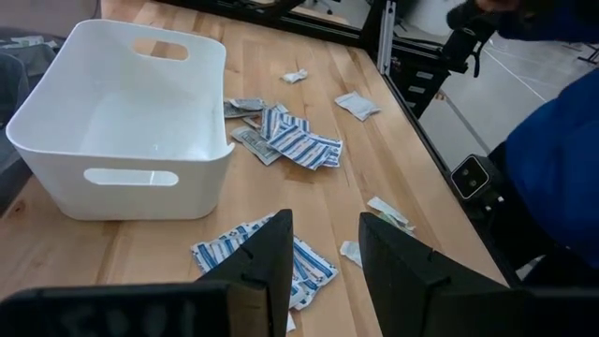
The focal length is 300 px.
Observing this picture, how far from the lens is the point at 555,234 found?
32.5 cm

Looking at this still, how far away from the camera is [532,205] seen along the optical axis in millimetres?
340

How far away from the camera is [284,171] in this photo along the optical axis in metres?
0.338

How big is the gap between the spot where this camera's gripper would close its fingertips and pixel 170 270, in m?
0.173

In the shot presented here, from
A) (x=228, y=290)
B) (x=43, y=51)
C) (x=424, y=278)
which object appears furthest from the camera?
(x=43, y=51)

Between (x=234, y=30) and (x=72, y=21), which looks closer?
(x=72, y=21)

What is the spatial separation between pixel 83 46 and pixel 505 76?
162.67 inches

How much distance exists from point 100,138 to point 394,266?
1.050ft

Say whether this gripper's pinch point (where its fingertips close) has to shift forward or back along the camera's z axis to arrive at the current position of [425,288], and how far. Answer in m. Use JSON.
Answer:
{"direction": "back", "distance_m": 0.048}

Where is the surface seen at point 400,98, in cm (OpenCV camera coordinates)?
(17.8, -13.2, 54.9)

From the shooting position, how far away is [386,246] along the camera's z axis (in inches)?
3.16

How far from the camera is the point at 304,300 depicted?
0.239 m

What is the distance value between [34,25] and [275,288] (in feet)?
1.652

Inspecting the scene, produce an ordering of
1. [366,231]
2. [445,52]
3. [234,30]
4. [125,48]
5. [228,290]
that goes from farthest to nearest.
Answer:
[445,52], [234,30], [125,48], [366,231], [228,290]

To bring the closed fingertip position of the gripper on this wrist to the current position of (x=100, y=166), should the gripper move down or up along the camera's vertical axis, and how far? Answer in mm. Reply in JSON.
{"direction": "up", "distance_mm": 22}

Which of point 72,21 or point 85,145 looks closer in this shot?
point 85,145

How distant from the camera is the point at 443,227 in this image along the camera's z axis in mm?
347

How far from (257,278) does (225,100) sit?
37.1cm

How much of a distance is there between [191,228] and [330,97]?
12.34 inches

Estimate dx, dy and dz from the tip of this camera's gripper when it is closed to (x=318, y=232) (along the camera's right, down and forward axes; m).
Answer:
(0.006, 0.040, 0.184)

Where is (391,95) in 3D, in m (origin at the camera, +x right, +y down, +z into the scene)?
(0.165, -0.140, 0.555)

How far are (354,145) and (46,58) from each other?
0.341 m

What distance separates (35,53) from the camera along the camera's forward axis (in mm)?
264

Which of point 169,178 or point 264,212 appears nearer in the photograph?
point 169,178

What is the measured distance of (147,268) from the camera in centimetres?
22.7

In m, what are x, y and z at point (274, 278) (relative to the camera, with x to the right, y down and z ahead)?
(-0.006, 0.024, 0.067)

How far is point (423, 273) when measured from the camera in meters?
0.064
